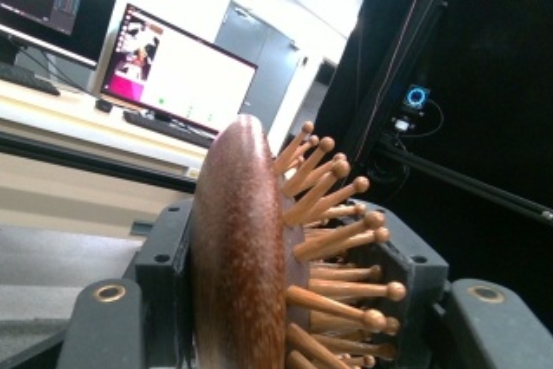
| the monitor at (174, 73) measured length | 2 ft |
